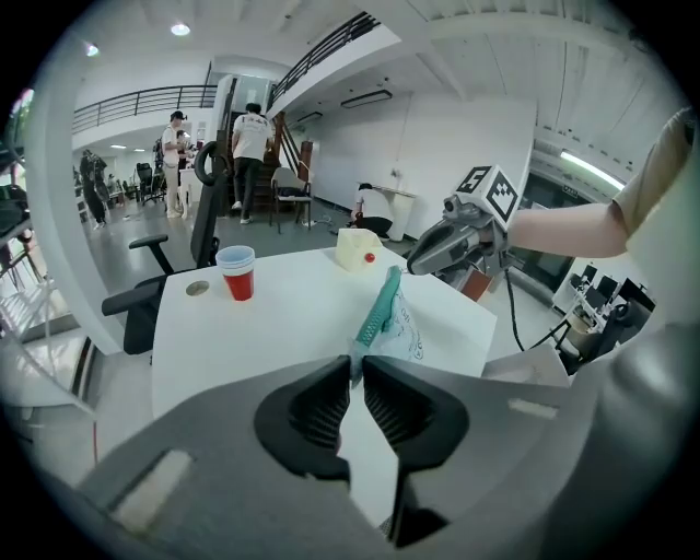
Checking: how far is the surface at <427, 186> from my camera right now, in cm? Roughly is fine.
226 centimeters

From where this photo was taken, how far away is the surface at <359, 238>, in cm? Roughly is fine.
53 centimeters

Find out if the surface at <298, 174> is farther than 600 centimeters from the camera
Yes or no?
no

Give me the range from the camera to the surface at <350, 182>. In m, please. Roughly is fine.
3.41 meters

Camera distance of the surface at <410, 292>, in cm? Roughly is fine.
47 centimeters

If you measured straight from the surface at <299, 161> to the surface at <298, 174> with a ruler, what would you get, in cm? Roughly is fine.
24 centimeters

